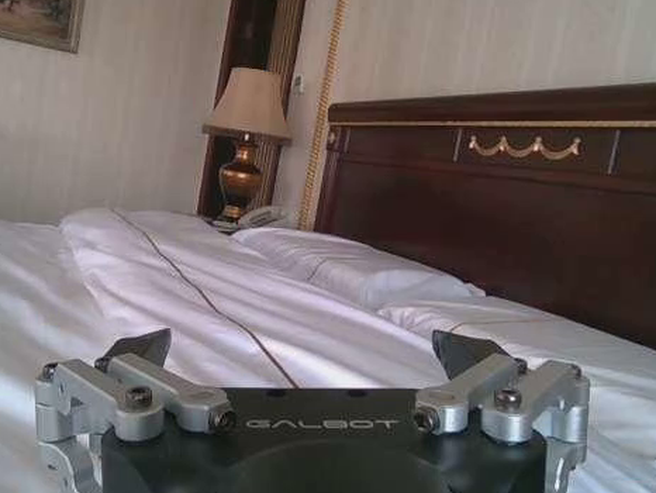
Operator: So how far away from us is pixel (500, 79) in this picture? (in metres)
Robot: 1.59
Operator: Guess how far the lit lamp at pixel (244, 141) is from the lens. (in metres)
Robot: 2.58
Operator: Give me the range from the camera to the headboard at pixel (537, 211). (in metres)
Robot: 1.41
